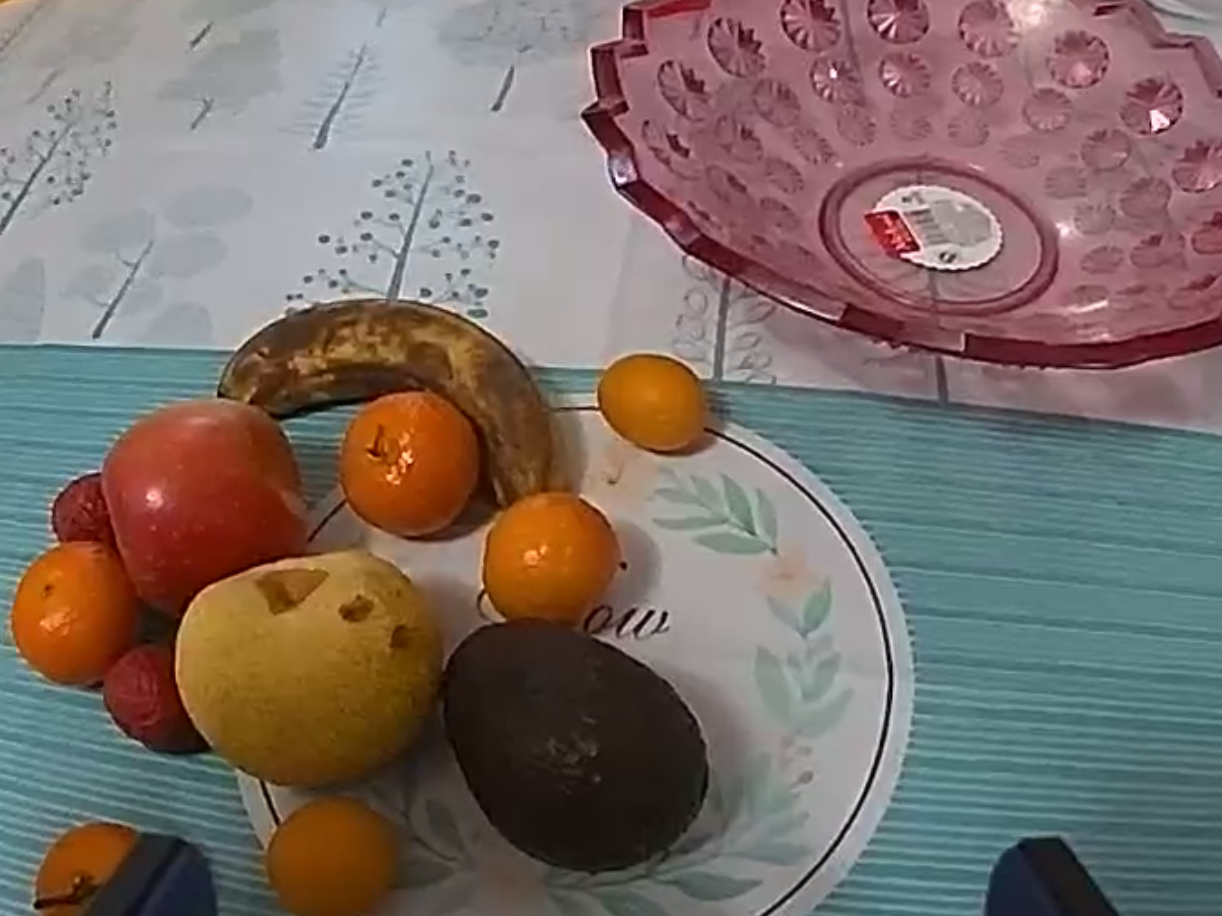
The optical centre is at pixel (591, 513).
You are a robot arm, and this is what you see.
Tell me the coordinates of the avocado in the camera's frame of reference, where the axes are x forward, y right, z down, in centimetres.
(26.1, -0.5, 4.9)
